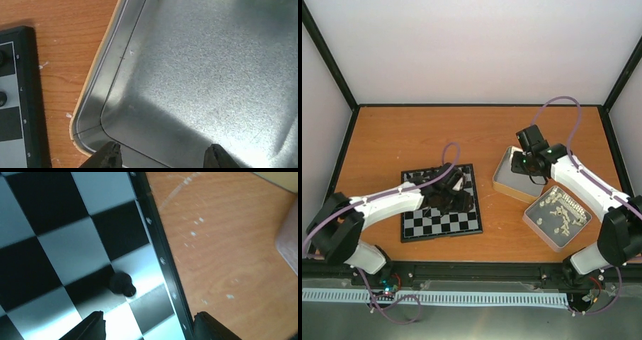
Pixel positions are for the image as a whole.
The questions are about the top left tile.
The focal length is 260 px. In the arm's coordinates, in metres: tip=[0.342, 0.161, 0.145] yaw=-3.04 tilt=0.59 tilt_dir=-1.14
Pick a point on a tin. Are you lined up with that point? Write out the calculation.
Tin: pixel (233, 74)
Where the gripper would land: (198, 114)
Error right in the picture ≈ 0.032 m
Error up in the picture ≈ 0.034 m
Picture right, in the arm's axes = (cos(yaw), sin(yaw)) = (cos(-3.04), sin(-3.04)) = (-0.995, -0.101)
Picture up, in the arm's axes = (-sin(yaw), cos(yaw)) = (0.101, -0.995)
Move = error right × picture right + error up × picture up = 0.032 × (-0.995, -0.101) + 0.034 × (0.101, -0.995) = (-0.028, -0.037) m
Target = tip + move = (0.342, 0.161) + (-0.028, -0.037) = (0.314, 0.124) m
Distance to move = √((-0.028)² + (-0.037)²) = 0.046 m
Lined up (within 0.02 m)? 0.046 ≥ 0.02, so no
